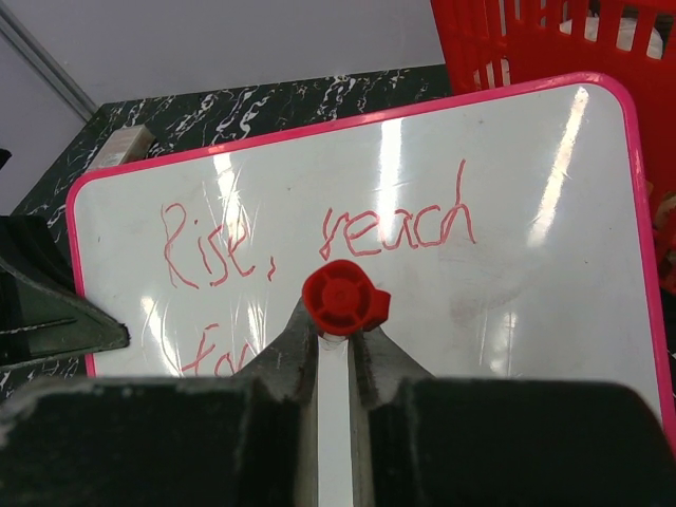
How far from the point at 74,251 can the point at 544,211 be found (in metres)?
0.298

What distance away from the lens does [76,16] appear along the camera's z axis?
65.0cm

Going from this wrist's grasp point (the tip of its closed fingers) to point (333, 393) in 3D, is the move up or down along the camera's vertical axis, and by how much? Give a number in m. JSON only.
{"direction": "down", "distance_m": 0.060}

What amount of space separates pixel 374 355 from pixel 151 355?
228 millimetres

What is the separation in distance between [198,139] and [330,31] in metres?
0.251

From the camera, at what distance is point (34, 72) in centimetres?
71.6

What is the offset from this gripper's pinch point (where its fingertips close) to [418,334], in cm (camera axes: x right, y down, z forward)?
(4.5, 2.4, 8.4)

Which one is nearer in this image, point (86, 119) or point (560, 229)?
point (560, 229)

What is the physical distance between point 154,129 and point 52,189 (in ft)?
0.633

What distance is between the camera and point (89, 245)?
0.281m

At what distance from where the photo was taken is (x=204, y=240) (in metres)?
0.263

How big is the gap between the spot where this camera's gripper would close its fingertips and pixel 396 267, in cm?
9.4

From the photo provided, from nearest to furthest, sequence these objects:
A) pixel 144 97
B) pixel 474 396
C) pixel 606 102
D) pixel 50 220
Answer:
1. pixel 474 396
2. pixel 606 102
3. pixel 50 220
4. pixel 144 97

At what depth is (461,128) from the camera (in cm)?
22.6

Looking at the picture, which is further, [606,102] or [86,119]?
[86,119]

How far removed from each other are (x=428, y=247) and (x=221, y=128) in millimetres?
498

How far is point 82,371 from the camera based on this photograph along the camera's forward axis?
437 mm

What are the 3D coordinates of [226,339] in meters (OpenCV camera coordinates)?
(-0.073, 0.051, 0.260)

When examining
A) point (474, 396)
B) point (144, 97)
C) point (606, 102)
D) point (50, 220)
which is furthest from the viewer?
point (144, 97)

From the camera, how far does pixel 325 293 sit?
3.41 inches

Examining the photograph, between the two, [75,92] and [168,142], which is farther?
[75,92]

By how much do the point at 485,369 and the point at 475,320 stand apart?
1.06 inches

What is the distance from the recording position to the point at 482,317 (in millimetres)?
226

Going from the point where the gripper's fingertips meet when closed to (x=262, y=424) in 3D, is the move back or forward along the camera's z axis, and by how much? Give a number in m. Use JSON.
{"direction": "back", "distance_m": 0.107}

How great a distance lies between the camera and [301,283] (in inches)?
9.79

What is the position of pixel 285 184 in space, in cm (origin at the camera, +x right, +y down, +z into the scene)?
(-3.4, -4.5, 25.0)

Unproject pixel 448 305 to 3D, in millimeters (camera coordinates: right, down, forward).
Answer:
(59, 27, 230)
